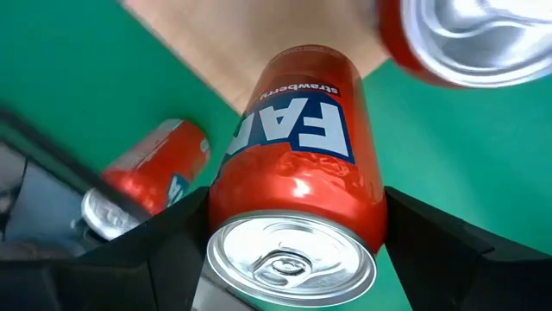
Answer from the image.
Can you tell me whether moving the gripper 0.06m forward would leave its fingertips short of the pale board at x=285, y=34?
Yes.
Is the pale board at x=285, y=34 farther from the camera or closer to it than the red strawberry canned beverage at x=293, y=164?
farther
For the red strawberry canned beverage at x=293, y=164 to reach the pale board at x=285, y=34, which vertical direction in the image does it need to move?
up
